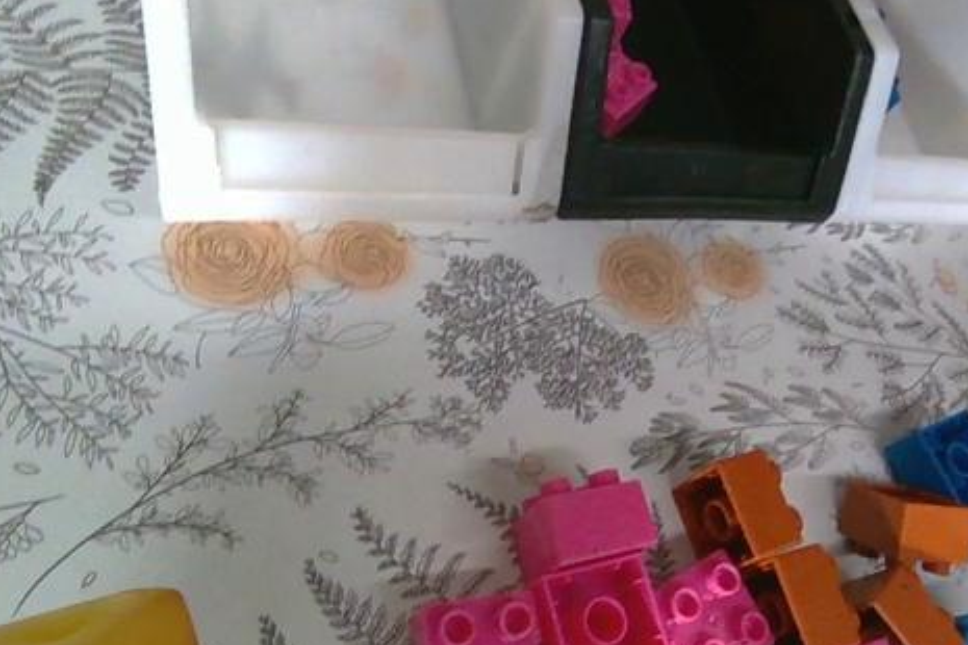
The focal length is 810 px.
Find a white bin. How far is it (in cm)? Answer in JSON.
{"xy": [363, 21], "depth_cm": 31.8}
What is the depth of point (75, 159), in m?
0.252
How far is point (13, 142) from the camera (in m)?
0.247
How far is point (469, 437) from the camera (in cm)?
25.7
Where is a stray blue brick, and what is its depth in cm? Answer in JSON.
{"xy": [952, 460], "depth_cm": 30.8}
